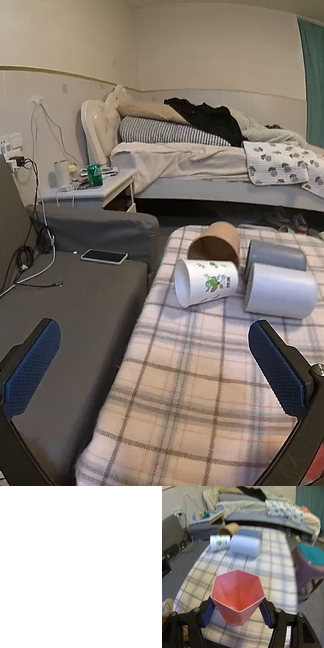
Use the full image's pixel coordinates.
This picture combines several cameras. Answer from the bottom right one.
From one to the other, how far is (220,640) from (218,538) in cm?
35.0

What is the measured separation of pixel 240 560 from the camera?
31.0 cm

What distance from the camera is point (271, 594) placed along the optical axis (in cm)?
22.1

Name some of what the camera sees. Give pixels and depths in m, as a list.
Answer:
- plaid-covered table (271, 565): 0.288 m
- pink faceted cup (237, 595): 0.138 m

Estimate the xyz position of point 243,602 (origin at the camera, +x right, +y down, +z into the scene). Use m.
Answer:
(0.001, 0.065, 0.143)

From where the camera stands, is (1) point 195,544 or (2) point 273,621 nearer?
(2) point 273,621

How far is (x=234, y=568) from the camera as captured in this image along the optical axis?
284 mm

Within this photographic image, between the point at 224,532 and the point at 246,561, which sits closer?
the point at 246,561

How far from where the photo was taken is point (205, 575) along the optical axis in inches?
10.68

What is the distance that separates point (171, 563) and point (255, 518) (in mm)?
1359

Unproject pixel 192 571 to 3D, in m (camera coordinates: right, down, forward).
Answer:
(-0.198, 0.014, 0.286)

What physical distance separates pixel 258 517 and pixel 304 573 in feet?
3.849

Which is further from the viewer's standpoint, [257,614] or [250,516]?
[250,516]

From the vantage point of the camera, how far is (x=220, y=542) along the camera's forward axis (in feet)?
1.036

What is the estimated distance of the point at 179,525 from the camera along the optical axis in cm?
64.8

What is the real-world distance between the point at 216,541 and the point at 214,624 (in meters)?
0.292

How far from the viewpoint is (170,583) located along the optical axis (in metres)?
0.473

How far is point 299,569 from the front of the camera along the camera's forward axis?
420 millimetres
